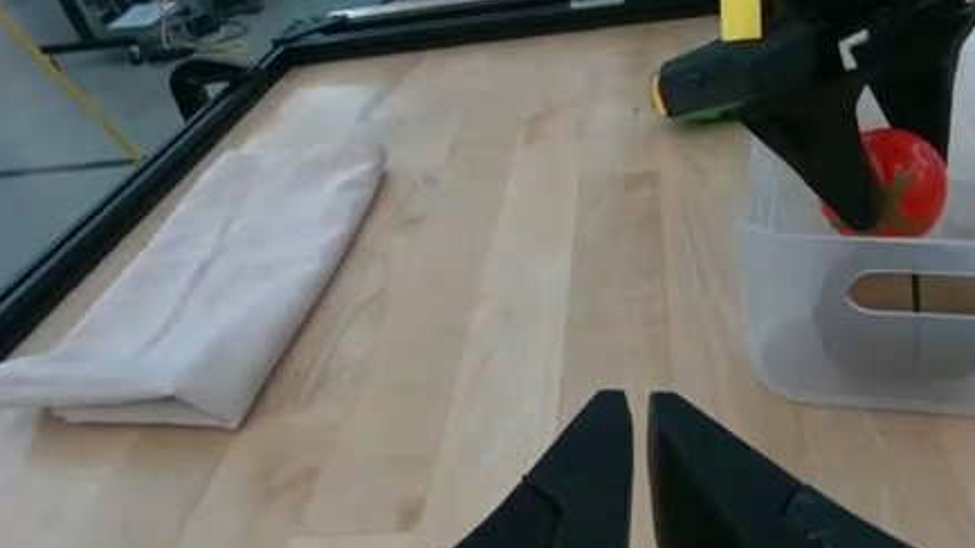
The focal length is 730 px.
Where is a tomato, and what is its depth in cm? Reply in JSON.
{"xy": [908, 162], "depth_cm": 29.7}
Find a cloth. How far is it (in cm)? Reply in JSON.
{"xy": [162, 360], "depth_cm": 33.0}
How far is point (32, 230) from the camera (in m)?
2.36
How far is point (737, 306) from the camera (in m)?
0.33
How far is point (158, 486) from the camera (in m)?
0.29
